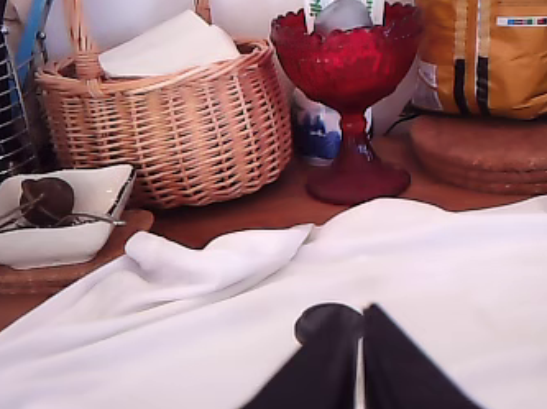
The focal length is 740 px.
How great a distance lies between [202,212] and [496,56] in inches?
12.21

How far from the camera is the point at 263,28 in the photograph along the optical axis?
755 mm

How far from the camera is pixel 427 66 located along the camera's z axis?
0.736 m

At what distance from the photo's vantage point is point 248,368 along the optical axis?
1.393ft

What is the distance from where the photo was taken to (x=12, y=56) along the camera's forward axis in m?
0.629

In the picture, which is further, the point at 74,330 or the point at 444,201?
the point at 444,201

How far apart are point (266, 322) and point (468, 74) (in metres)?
0.367

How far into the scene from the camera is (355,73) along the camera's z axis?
2.007ft

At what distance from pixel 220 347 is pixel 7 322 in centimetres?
16.6

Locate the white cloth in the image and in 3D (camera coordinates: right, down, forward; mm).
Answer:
(487, 304), at (130, 61, 449)

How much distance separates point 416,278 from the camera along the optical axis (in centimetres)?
48.7

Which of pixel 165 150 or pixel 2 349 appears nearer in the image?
pixel 2 349

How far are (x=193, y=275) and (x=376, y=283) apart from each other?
0.405ft

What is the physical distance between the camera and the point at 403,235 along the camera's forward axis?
53.1 centimetres

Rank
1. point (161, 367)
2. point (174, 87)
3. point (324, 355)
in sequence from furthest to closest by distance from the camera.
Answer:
point (174, 87), point (161, 367), point (324, 355)

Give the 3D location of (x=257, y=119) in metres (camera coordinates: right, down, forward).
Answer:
(-0.014, -0.074, 0.645)

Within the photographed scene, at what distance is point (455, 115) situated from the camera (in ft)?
2.453

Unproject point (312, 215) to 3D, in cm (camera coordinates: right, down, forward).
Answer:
(3.3, 1.0, 61.9)
